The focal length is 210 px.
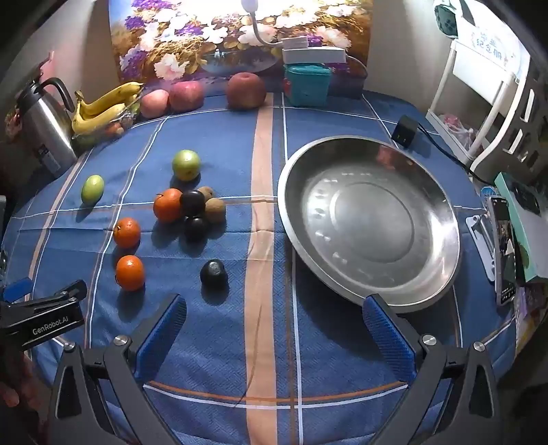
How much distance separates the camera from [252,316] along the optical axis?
17.9 cm

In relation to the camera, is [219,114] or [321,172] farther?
[219,114]

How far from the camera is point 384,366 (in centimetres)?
15.0

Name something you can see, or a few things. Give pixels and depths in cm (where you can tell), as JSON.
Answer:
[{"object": "kettle", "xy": [47, 130]}, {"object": "steel bowl", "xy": [370, 219], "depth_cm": 22.9}, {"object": "clustered fruit", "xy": [191, 209], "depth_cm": 20.2}]

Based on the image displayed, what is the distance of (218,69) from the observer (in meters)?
0.338

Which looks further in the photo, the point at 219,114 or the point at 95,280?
the point at 219,114

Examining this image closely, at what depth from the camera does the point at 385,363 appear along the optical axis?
0.496ft

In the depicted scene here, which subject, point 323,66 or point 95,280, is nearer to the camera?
point 95,280

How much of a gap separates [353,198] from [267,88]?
1.091ft

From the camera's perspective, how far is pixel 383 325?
0.259 feet

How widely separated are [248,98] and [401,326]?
387mm

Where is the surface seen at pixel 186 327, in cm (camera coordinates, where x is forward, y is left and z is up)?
(17.1, 8.1, -8.6)

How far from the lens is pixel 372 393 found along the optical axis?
0.137 metres

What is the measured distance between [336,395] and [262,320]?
0.100 meters

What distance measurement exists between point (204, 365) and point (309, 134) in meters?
0.332

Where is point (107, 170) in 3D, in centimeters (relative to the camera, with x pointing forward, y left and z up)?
(28.0, 30.0, 11.8)

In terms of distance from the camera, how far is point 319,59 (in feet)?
0.903

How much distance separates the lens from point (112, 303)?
0.579ft
